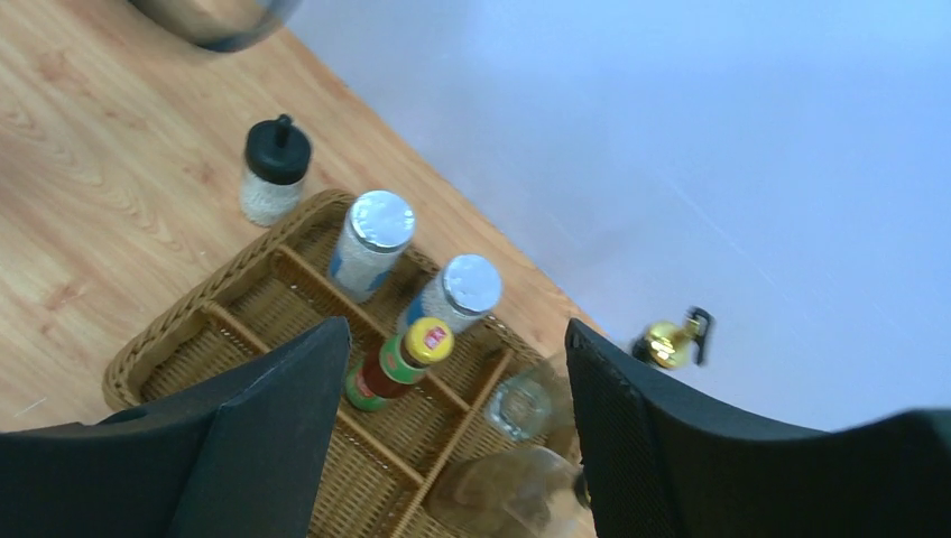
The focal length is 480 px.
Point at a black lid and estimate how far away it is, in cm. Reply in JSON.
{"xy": [278, 145], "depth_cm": 45.8}
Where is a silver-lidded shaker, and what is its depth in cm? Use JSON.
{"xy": [375, 238], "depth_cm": 41.1}
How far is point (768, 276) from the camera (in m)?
0.509
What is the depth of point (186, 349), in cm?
44.3
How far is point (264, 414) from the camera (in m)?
0.091
